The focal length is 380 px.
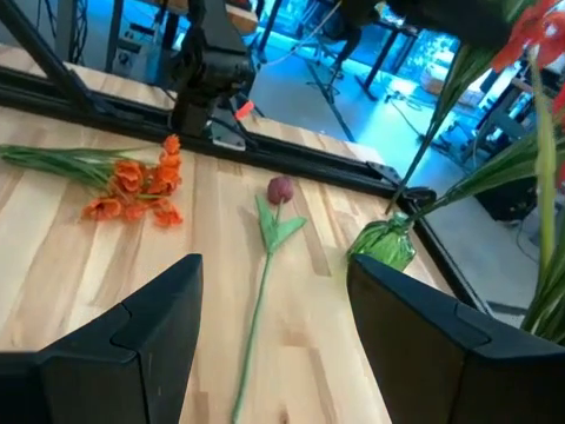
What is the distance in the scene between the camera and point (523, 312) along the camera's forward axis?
2.228 metres

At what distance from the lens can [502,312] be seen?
2161 mm

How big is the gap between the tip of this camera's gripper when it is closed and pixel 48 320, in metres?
0.256

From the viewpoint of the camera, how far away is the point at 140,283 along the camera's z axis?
0.339 metres

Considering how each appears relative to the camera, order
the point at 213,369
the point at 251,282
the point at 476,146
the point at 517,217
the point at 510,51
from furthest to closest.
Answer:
1. the point at 476,146
2. the point at 517,217
3. the point at 251,282
4. the point at 213,369
5. the point at 510,51

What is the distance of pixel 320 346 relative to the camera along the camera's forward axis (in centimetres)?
36.7

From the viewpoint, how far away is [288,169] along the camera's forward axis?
0.591m

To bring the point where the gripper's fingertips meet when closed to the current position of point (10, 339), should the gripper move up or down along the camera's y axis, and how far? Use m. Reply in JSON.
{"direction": "down", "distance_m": 0.074}

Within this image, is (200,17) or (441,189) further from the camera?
(441,189)

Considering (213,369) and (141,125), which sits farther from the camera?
(141,125)

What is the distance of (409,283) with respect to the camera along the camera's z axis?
8.7 centimetres

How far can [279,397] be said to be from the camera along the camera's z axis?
1.019 ft

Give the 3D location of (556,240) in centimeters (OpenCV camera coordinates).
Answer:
(12.2, 1.3, 18.1)

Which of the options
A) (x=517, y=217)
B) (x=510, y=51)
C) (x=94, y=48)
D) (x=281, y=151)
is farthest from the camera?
(x=517, y=217)

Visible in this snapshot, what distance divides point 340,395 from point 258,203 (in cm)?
24.4

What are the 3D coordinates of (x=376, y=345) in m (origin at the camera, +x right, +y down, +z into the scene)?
(0.022, 0.031, 0.092)

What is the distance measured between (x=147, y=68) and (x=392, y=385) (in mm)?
2924

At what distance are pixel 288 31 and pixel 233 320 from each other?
14.452 ft

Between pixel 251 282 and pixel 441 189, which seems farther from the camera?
pixel 441 189

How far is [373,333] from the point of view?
0.093m

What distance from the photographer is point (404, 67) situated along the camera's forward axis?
4593 mm

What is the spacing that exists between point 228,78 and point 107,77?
0.273 meters

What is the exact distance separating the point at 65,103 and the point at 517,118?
12.726 ft

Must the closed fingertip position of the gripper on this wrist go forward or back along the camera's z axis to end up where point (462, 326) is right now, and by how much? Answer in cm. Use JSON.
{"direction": "back", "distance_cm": 4.1}

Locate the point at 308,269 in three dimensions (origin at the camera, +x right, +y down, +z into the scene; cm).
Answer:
(2.9, 6.5, 44.6)

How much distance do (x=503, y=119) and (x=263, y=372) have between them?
3850mm

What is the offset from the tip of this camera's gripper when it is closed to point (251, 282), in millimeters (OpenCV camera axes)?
(-34, 55, 285)
